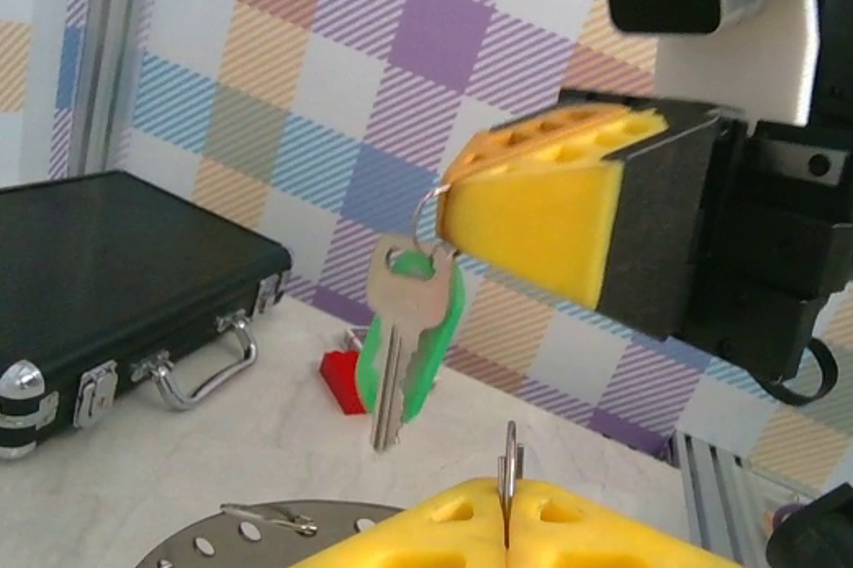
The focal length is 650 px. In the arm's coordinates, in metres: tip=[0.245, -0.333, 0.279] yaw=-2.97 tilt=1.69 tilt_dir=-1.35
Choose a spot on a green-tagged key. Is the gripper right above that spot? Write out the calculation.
Green-tagged key: at (400, 346)
Spot straight below the gripper: below the image
Error right in the image ≈ -0.023 m
Error up in the image ≈ 0.054 m
Image right, in the arm's axes = (cos(yaw), sin(yaw)) = (cos(-2.97), sin(-2.97)) = (-0.985, -0.171)
Image up, in the arm's axes = (-sin(yaw), cos(yaw)) = (0.171, -0.985)
Move = error right · image right + error up · image up = -0.023 · (-0.985, -0.171) + 0.054 · (0.171, -0.985) = (0.032, -0.049) m
Target = tip + move = (0.245, -0.333) + (0.032, -0.049) = (0.277, -0.382) m
Length of the move = √(0.032² + (-0.049)²) = 0.059 m
Lined up (within 0.02 m)? 0.059 ≥ 0.02, so no
